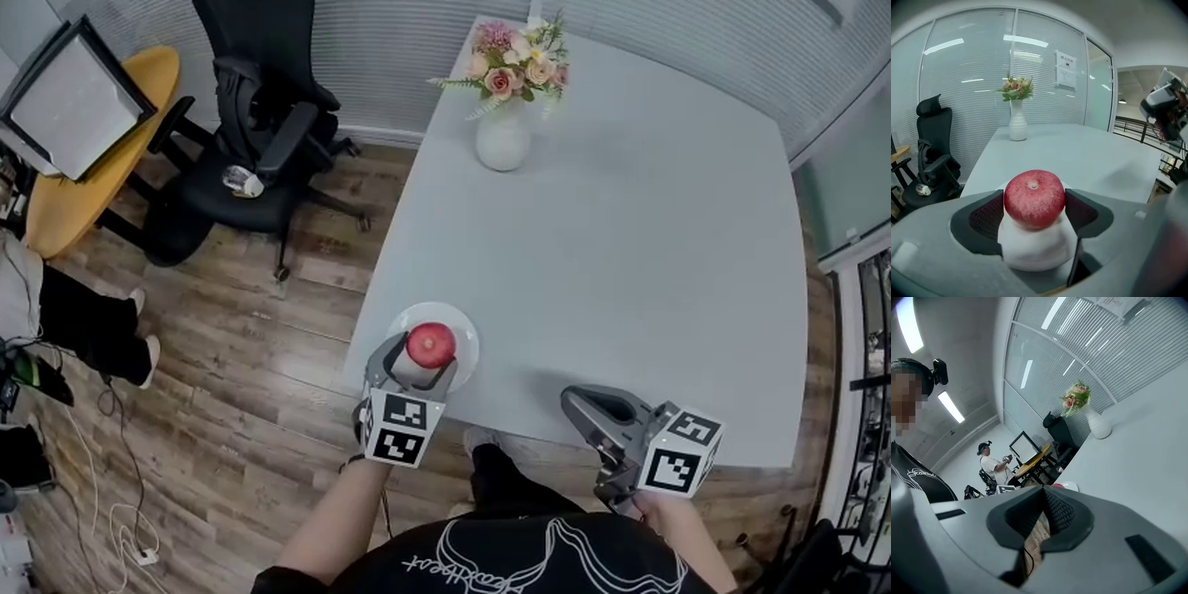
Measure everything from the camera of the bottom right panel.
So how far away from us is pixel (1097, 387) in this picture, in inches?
It's roughly 25.5 inches from the lens.
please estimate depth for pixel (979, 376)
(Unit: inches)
Around 80.4 inches.
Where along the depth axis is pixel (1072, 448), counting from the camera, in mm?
About 1138 millimeters from the camera.
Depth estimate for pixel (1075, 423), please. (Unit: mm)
Looks like 1156 millimeters.
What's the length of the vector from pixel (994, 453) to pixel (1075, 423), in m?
Straight line: 3.353 meters.
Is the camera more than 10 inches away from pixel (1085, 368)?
yep
